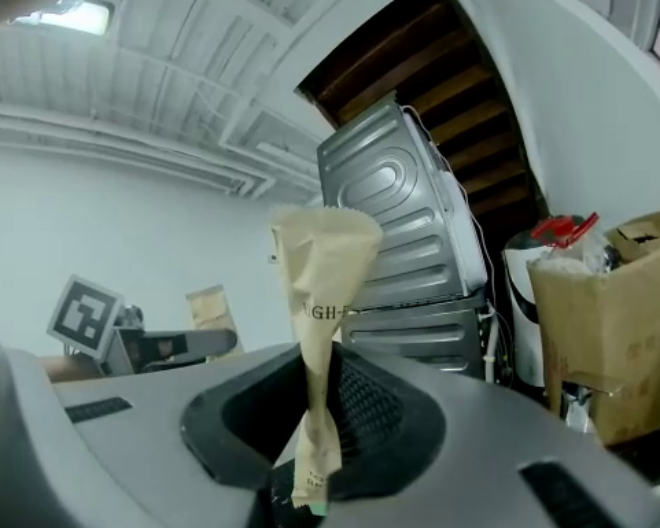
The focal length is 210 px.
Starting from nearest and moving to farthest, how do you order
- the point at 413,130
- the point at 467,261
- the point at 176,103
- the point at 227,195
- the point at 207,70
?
the point at 467,261 < the point at 413,130 < the point at 207,70 < the point at 176,103 < the point at 227,195

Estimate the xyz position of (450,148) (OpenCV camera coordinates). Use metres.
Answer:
(1.019, -0.930, 1.424)

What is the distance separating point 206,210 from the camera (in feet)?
6.008

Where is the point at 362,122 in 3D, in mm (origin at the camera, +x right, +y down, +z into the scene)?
(148, -607, 767)

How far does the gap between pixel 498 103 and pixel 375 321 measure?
171.9 centimetres

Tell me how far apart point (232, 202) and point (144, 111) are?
48.71 inches

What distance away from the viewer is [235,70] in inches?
41.48

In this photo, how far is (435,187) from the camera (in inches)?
23.76

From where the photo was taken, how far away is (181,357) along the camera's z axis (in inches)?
6.87

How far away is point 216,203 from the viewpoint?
1.913 m

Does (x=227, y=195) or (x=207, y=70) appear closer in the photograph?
(x=207, y=70)

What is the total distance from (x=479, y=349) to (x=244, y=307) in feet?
6.400

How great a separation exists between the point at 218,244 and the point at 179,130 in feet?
3.866

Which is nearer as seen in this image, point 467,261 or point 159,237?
point 467,261

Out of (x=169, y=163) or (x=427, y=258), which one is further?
(x=169, y=163)

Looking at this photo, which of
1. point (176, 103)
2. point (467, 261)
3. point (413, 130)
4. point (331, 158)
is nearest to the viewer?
point (467, 261)

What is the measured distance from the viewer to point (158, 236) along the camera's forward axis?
147.4 cm

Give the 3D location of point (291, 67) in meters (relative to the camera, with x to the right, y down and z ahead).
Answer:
(-0.241, -1.242, 0.965)

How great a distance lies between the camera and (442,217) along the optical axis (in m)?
0.584

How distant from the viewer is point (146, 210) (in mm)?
1404

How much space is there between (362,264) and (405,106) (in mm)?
956

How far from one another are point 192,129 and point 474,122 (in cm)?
239.0

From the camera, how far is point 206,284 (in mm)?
1741
